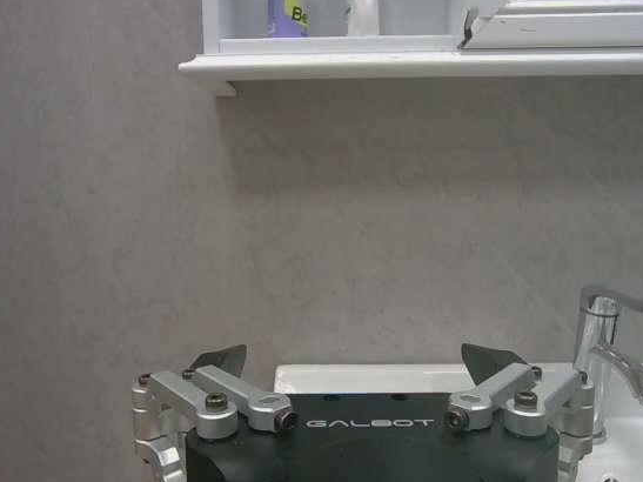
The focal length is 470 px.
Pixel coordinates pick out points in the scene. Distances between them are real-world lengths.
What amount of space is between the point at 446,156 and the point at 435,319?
21.9cm

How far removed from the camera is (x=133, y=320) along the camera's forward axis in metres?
0.66

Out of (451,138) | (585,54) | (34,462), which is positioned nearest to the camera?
(585,54)

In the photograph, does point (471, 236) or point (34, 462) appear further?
point (34, 462)

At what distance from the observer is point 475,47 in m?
0.48

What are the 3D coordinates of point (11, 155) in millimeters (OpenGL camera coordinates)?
(-426, 117, -645)

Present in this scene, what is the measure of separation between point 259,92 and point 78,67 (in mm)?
246

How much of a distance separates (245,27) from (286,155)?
0.17m

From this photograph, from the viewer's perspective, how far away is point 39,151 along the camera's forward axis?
25.27 inches

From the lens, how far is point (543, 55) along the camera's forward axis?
471mm

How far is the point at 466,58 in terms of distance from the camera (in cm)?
47.3

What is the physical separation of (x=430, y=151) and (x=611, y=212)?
0.25 meters

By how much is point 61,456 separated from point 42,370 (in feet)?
0.45

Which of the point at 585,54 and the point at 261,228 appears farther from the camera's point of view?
the point at 261,228

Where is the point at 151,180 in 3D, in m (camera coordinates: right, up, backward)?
(-0.230, 0.082, -0.635)

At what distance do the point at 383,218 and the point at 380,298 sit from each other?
0.359 ft

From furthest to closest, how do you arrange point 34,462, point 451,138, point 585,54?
point 34,462, point 451,138, point 585,54

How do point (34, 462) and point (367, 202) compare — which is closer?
point (367, 202)

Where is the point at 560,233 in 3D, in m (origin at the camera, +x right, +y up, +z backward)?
(0.317, 0.010, -0.607)

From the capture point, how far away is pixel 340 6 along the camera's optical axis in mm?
590

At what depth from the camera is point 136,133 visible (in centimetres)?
62.9

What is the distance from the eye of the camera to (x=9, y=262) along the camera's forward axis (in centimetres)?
66.5

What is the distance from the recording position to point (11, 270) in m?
0.67
